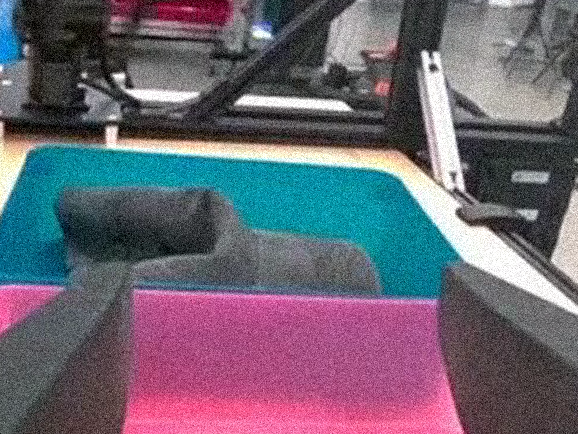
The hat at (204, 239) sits four hundred ten millimetres from the camera.
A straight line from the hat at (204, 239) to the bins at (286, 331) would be seventy-one millimetres long.
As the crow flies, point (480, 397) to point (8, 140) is six hundred ninety-five millimetres.
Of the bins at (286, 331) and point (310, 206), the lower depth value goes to the bins at (286, 331).
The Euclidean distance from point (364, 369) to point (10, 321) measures one hundred seventy-four millimetres.
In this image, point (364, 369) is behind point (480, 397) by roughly two hundred ninety-seven millimetres.
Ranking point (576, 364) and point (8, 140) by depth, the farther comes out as point (8, 140).
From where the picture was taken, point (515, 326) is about eighty-six millimetres away.
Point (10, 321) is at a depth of three hundred thirty-six millimetres.
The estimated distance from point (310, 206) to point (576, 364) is four hundred eighty-nine millimetres.
